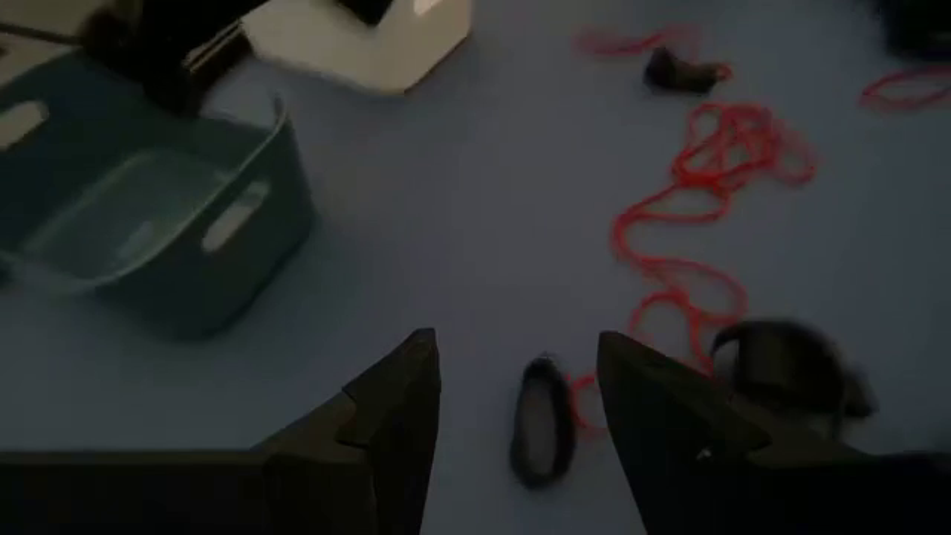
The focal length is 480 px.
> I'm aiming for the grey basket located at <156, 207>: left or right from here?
left
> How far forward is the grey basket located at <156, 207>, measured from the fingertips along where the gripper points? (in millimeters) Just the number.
229
